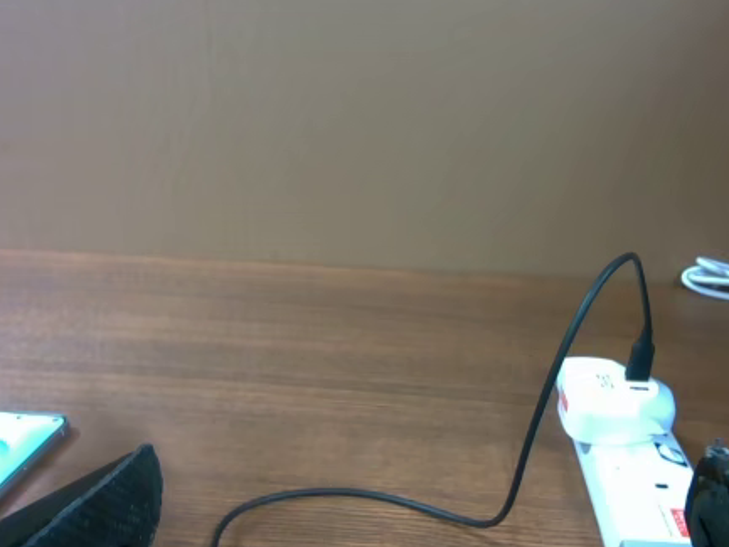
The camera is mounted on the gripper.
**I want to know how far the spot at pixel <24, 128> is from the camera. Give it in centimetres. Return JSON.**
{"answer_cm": 62.2}

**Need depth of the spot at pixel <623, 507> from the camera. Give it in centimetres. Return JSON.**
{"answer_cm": 28.7}

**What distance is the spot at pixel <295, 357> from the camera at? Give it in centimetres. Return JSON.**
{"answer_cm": 47.3}

